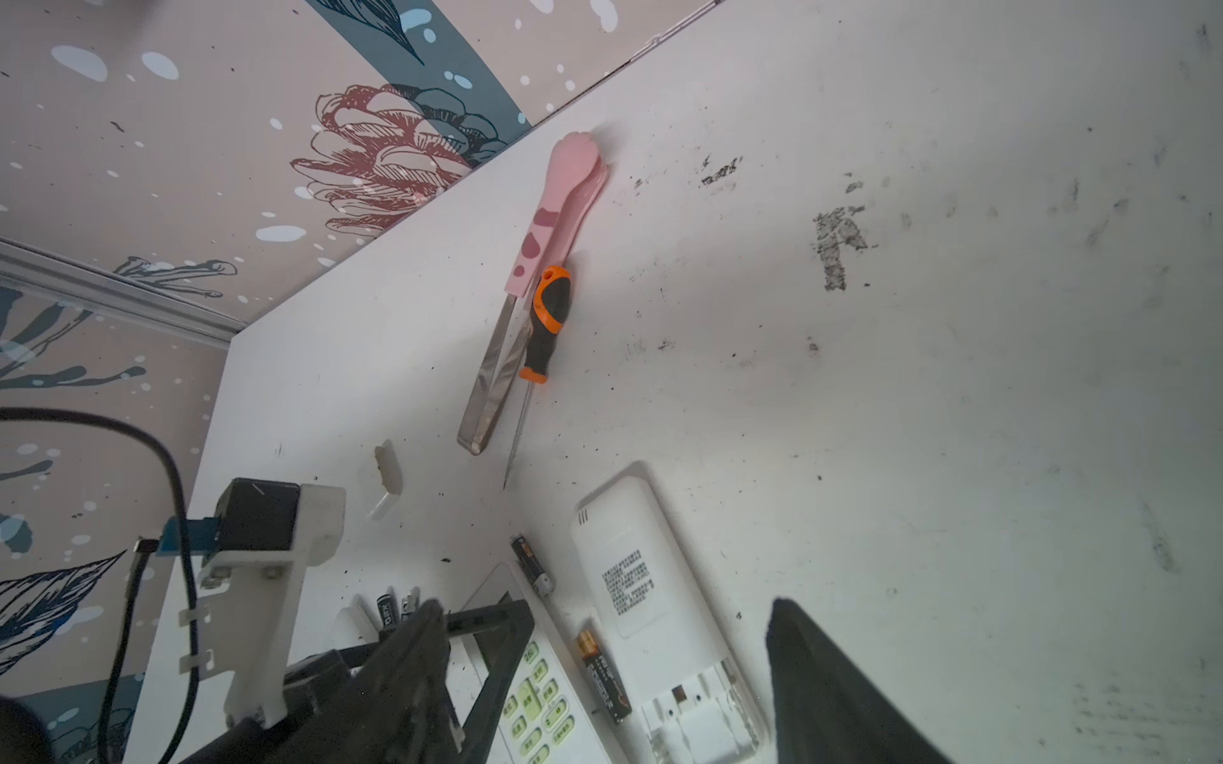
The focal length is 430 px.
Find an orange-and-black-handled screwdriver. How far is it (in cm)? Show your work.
Location: (554, 293)
Opposite edges: (504, 475), (561, 266)
Apparent size = √((561 − 504)² + (475 − 266)²) = 217 px
Real size ≈ 14.5 cm
Distance from the camera = focal length × real size / apparent size = 430 × 14.5 / 217 = 28.7 cm
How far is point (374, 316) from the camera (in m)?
0.463
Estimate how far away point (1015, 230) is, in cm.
19.2
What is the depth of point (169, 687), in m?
0.477
